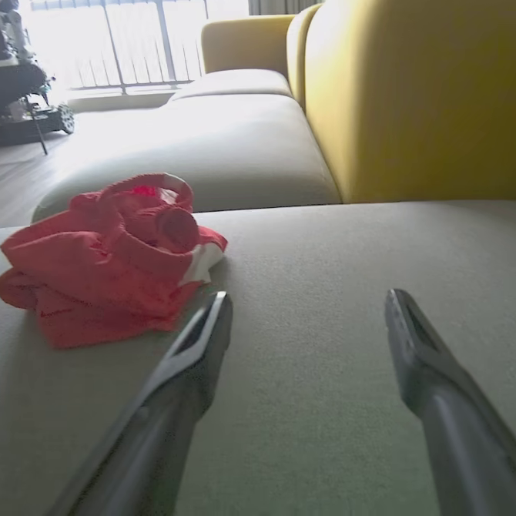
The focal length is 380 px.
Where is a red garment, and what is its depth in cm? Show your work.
Position in the image: (111, 260)
Edge pixels: (36, 314), (194, 220)
Span in pixels = sqrt((194 - 36)^2 + (314 - 220)^2) = 184 px
Real span ≈ 12.5 cm
Distance from the camera = focal length * real span / span in pixels = 380 * 12.5 / 184 = 25.8 cm
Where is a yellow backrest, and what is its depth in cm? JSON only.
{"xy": [436, 45], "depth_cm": 51.0}
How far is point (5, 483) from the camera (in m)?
0.194
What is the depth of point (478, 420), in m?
0.063
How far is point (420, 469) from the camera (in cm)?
19.6
